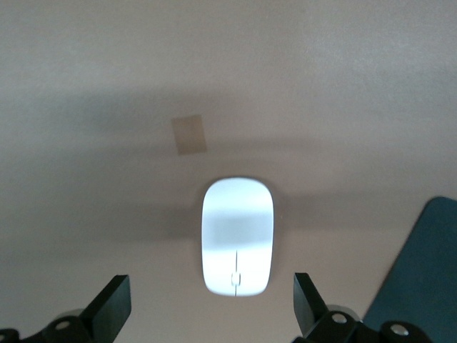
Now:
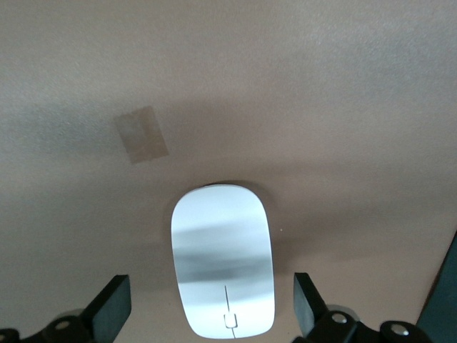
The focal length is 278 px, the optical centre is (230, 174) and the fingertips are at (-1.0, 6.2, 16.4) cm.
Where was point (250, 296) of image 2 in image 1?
[254, 261]
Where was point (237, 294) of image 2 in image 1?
[244, 258]
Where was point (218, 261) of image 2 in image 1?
[234, 233]
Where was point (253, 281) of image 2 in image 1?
[257, 250]
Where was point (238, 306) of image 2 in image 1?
[244, 267]
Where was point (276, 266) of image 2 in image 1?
[275, 243]
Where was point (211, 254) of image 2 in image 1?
[229, 229]
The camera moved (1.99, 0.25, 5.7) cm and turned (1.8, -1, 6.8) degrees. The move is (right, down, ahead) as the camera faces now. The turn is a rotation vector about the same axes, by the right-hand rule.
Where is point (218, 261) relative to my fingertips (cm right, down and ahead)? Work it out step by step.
In image 1: (234, 233)
Lens distortion: small
With the camera's turn undone = (234, 233) rotated by (-1.8, 1, -6.8) degrees = (246, 241)
Disparity in x = 246 - 218 = 28 px
Pixels from centre = 246 - 230 = 16 px
Depth = (focal length × move right - pixels from centre × move ahead) / disparity = (278 × 1.99 - 16 × 5.7) / 28 = (553.22 - 91.2) / 28 = 462.02 / 28 = 16.5 cm
Right of the camera = (x - centre x) × depth / focal length = (218 - 230) × 16.5 / 278 = -0.7 cm
Down from the camera = (y - centre y) × depth / focal length = (261 - 174) × 16.5 / 278 = 5.2 cm
From the fingertips = (right, down, depth) - fingertips = (-0.7, 5.2, 16.5) - (-1.0, 6.2, 16.4) = (0.3, -1.0, 0.1) cm
If I closed now, would that point be between the fingertips? maybe
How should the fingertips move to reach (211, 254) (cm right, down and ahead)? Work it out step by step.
In image 1: (229, 229)
Lens distortion: small
With the camera's turn undone = (229, 229) rotated by (-1.8, 1, -6.8) degrees = (241, 238)
Disparity in x = 241 - 211 = 30 px
Pixels from centre = 241 - 230 = 11 px
Depth = (focal length × move right - pixels from centre × move ahead) / disparity = (278 × 1.99 - 11 × 5.7) / 30 = (553.22 - 62.7) / 30 = 490.52 / 30 = 16.4 cm
Right of the camera = (x - centre x) × depth / focal length = (211 - 230) × 16.4 / 278 = -1.1 cm
Down from the camera = (y - centre y) × depth / focal length = (254 - 174) × 16.4 / 278 = 4.7 cm
From the fingertips = (right, down, depth) - fingertips = (-1.1, 4.7, 16.4) - (-1.0, 6.2, 16.4) = (-0.1, -1.5, 0.0) cm
If I closed now, would that point be between the fingertips? maybe
